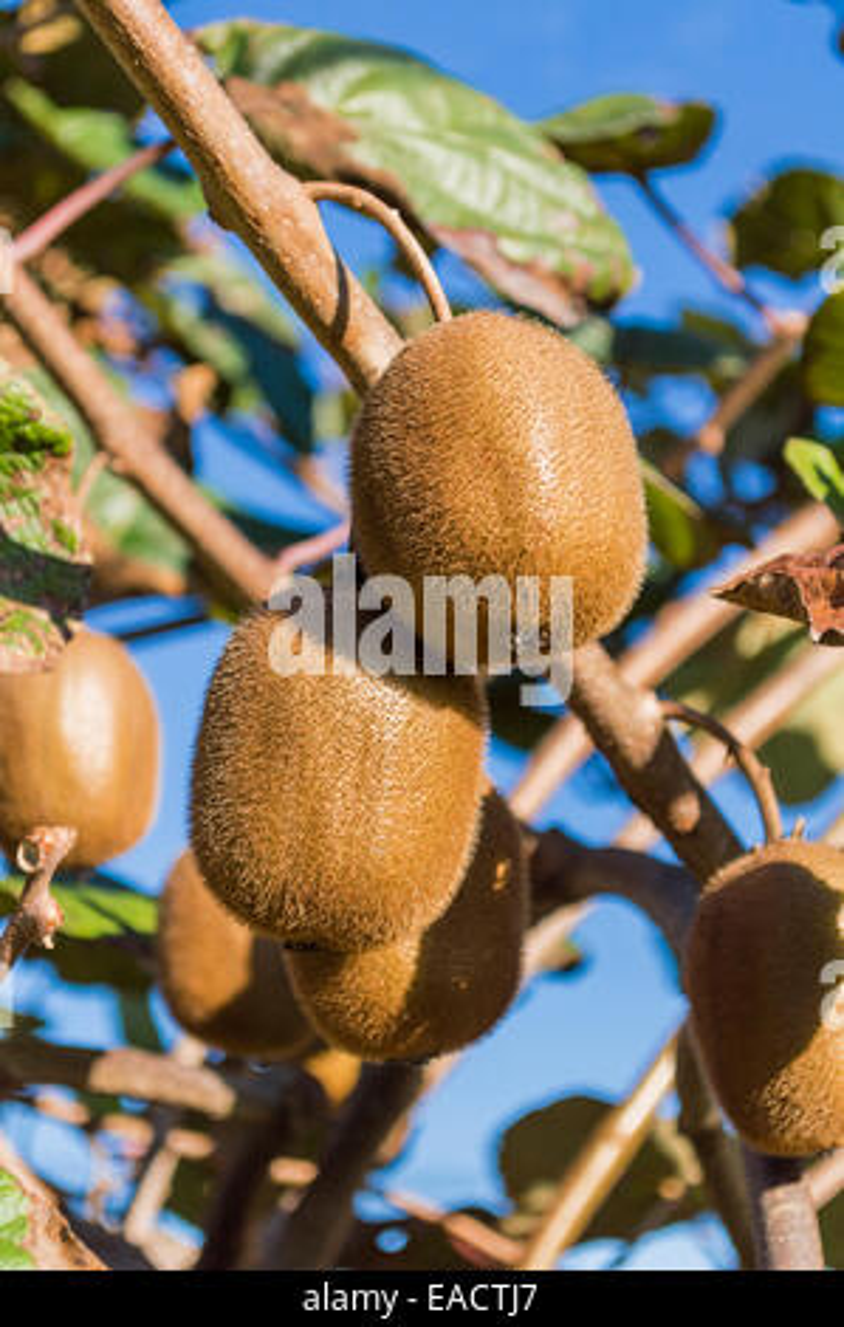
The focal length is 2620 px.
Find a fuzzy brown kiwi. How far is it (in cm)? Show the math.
Location: (334, 791)
Endpoints: (238, 628), (413, 930)
Size in pixels = sqrt((413 - 238)**2 + (930 - 628)**2) = 349 px
Real size ~ 6.1 cm
Distance from the camera = focal length * real size / size in pixels = 2620 * 6.1 / 349 = 45.8 cm
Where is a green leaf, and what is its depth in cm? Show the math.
Location: (427, 156)
Endpoints: (213, 26), (630, 280)
Size in pixels = sqrt((630 - 213)**2 + (280 - 26)**2) = 488 px
Real size ~ 11.7 cm
Distance from the camera = focal length * real size / size in pixels = 2620 * 11.7 / 488 = 62.8 cm
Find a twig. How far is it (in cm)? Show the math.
Location: (599, 1164)
Endpoints: (532, 1269), (676, 1040)
Size in pixels = sqrt((676 - 532)**2 + (1269 - 1040)**2) = 271 px
Real size ~ 6.0 cm
Distance from the camera = focal length * real size / size in pixels = 2620 * 6.0 / 271 = 58.0 cm
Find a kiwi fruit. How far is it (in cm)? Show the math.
Location: (501, 470)
Endpoints: (388, 371), (639, 585)
Size in pixels = sqrt((639 - 388)**2 + (585 - 371)**2) = 330 px
Real size ~ 5.6 cm
Distance from the camera = focal length * real size / size in pixels = 2620 * 5.6 / 330 = 44.5 cm
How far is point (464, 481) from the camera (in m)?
0.444
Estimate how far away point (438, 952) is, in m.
0.493
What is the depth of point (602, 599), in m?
0.449
